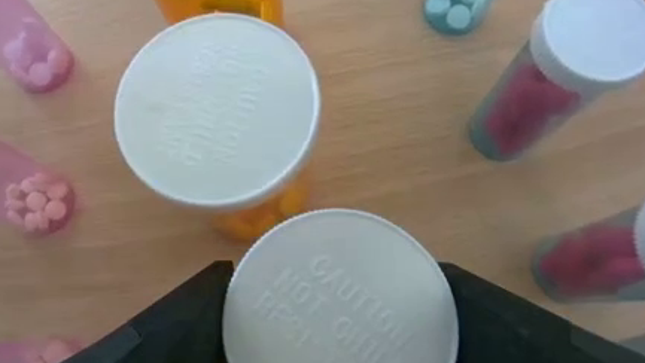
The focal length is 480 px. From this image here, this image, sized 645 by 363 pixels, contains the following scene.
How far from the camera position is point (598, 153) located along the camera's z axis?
176 millimetres

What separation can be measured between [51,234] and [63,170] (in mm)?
23

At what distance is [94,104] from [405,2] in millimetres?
123

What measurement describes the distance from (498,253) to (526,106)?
51 millimetres

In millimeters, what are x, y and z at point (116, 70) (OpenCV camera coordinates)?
(-78, -42, 179)

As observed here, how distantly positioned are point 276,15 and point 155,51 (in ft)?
0.223

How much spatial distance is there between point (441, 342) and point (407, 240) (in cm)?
2.1

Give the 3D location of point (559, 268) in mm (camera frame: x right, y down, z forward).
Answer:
(71, 26, 148)

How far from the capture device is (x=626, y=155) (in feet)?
0.579

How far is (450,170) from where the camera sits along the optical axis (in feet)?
0.561

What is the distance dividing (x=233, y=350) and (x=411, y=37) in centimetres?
13.6

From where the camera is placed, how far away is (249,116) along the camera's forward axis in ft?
0.336

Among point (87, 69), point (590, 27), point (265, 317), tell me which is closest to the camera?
point (265, 317)

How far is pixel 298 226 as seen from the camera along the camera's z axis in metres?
0.099

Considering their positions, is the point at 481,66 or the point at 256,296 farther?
the point at 481,66

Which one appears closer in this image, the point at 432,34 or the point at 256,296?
the point at 256,296

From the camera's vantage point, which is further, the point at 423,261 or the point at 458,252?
the point at 458,252

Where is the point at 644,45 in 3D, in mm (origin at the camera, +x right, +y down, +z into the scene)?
(73, -31, 116)

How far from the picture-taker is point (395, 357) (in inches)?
3.69

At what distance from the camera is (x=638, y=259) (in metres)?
0.111

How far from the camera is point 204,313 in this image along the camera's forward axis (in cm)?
8.0

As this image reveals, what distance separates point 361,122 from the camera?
0.175m

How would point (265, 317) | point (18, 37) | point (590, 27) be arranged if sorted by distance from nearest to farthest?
point (265, 317) < point (590, 27) < point (18, 37)
